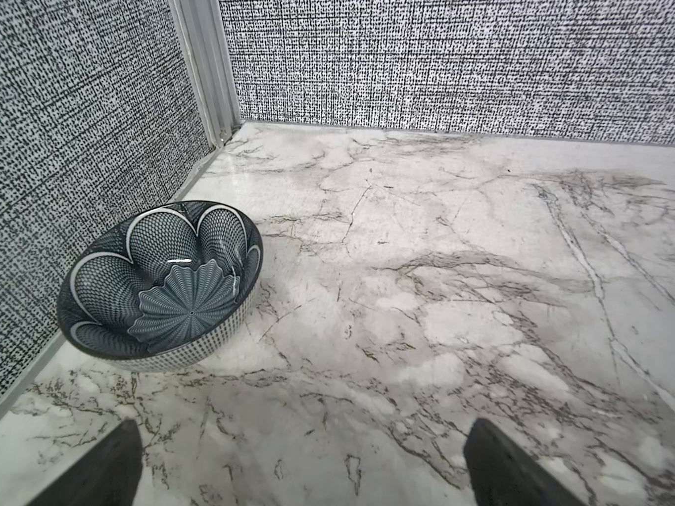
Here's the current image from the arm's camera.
proximity winner the point at 418,15 vs the patterned dark bowl @ 161,284: the patterned dark bowl @ 161,284
d(the point at 657,131, the patterned dark bowl @ 161,284): 525 millimetres
the point at 672,0 z-depth: 341 millimetres
range the point at 418,15 to the point at 672,0: 221 millimetres
the point at 619,358-the point at 657,131 closer to camera: the point at 619,358
far object the point at 431,502 vs the point at 382,136: the point at 382,136
viewer distance to the point at 602,413: 194 millimetres
